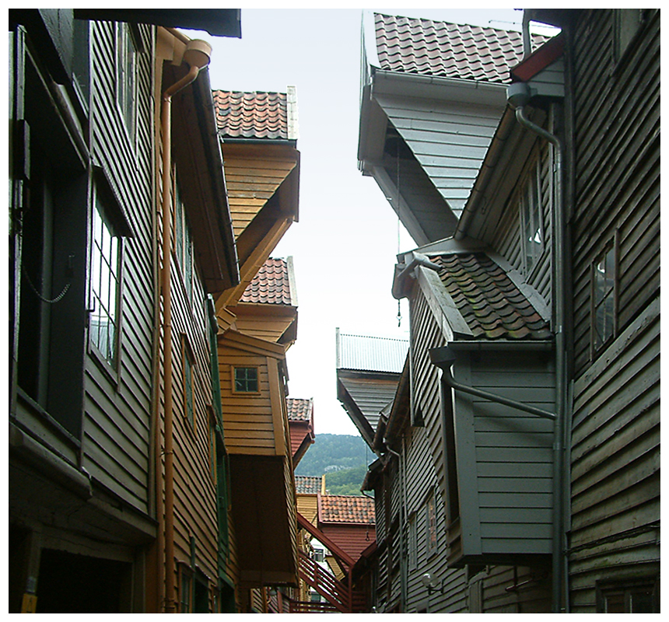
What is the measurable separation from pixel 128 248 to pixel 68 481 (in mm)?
2934

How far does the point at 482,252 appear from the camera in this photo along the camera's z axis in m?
10.9

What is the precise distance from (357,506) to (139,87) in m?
29.6

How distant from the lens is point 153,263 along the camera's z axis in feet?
24.6

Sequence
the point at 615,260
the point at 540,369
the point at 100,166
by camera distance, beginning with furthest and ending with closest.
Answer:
the point at 540,369 > the point at 615,260 > the point at 100,166

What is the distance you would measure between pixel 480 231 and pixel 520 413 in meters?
3.60

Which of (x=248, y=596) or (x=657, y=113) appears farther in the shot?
(x=248, y=596)

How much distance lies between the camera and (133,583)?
244 inches

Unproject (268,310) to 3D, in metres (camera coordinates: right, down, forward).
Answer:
(-1.42, -0.01, 17.42)

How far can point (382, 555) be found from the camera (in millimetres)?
22703

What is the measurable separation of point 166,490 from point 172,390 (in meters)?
1.19

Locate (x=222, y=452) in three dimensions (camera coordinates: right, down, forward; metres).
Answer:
(-1.91, 2.43, 13.78)

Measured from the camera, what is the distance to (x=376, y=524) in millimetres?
24672

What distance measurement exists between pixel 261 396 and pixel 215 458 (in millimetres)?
1940

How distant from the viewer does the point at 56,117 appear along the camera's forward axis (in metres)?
4.17

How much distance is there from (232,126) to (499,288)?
6.84 meters

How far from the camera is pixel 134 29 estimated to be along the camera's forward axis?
7195 mm

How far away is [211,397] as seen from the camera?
12.8 m

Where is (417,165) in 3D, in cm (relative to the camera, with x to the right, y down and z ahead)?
(150, -264, 1459)

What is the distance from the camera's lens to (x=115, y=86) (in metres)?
6.13

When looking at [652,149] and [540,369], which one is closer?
[652,149]

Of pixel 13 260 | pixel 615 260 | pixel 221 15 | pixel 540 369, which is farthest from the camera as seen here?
pixel 540 369

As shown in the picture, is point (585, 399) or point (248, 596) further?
point (248, 596)
